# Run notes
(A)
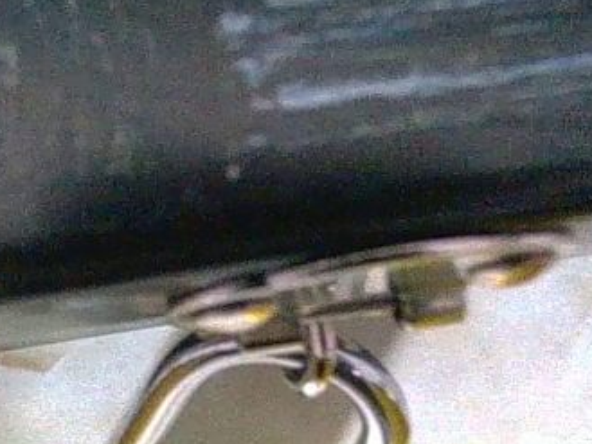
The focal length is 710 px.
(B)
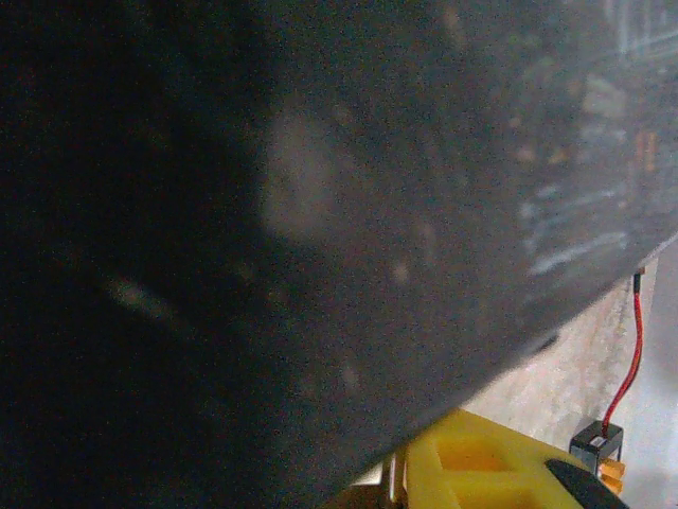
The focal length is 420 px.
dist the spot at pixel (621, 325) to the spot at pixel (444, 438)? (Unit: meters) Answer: 0.39 meters
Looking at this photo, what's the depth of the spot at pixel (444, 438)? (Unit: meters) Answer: 0.07 meters
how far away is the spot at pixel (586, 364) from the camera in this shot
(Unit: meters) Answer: 0.31 meters
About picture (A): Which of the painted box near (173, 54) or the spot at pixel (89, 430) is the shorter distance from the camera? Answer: The painted box near (173, 54)
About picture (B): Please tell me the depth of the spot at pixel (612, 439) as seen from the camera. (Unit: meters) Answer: 0.32 meters
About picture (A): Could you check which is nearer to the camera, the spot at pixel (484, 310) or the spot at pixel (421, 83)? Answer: The spot at pixel (421, 83)
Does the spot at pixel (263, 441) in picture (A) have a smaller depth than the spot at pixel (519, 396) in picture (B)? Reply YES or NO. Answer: YES
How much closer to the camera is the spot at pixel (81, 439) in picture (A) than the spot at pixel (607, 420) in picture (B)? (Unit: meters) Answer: 0.23 meters
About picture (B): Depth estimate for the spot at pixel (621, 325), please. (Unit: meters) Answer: 0.37 meters
